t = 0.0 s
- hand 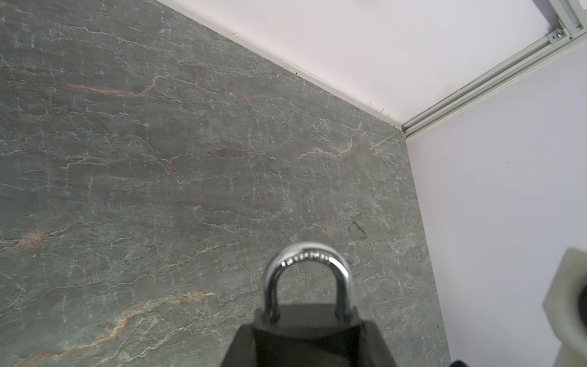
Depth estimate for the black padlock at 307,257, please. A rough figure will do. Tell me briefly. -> Approximately 9 cm.
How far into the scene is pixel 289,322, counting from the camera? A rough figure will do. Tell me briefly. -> Estimated at 9 cm.
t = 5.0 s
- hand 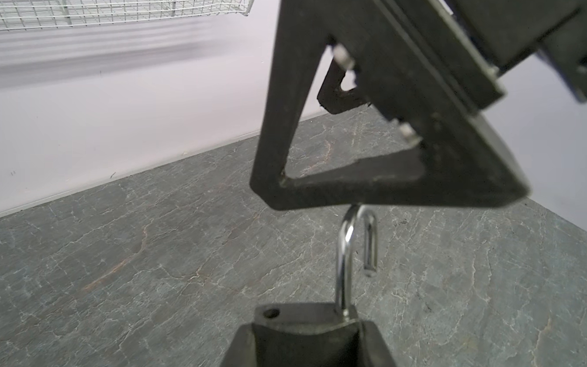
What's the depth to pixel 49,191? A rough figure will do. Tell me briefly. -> About 50 cm.
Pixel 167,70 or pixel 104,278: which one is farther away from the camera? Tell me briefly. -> Looks like pixel 167,70.
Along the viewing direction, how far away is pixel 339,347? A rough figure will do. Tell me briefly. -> About 9 cm.
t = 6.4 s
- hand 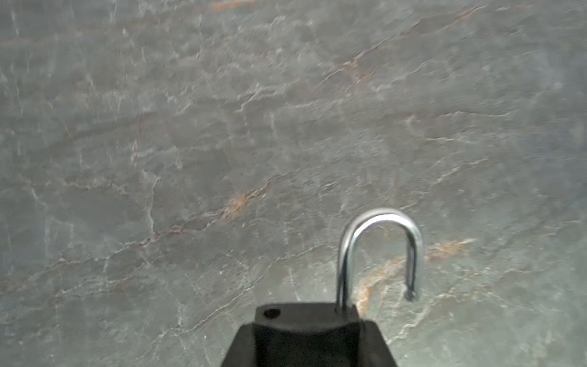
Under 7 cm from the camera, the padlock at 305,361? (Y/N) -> N
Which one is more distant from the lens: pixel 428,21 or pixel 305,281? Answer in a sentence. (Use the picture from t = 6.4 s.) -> That's pixel 428,21.
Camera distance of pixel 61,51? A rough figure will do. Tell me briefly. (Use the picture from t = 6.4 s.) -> Around 24 cm.
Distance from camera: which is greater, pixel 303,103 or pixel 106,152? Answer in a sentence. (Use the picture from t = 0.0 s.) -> I think pixel 303,103.
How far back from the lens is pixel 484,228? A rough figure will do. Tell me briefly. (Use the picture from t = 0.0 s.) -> Depth: 62 cm.
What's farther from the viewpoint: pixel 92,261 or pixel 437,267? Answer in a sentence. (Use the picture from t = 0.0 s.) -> That would be pixel 437,267.
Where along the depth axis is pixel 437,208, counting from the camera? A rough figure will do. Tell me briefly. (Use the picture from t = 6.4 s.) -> Around 23 cm.
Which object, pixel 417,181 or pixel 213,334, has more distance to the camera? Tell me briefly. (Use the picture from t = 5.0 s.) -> pixel 213,334
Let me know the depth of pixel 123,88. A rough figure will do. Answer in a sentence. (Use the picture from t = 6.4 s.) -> That's 24 cm.
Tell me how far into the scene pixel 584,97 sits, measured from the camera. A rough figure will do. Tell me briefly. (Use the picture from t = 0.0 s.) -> Somewhere near 54 cm.
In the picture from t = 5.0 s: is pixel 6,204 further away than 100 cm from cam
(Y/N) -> N
